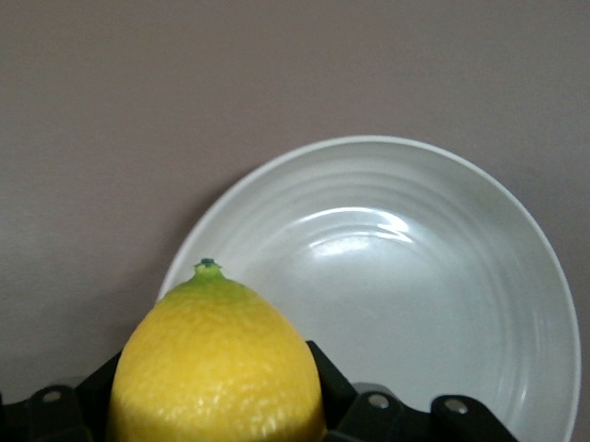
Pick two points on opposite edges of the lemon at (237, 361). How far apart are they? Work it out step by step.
True size ~ 5.5 cm
Opposite edges: (118, 361), (313, 361)
Size in the image = 313 - 118 = 195 px
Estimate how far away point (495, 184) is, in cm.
18.4
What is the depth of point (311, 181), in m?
0.185
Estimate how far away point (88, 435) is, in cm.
9.0
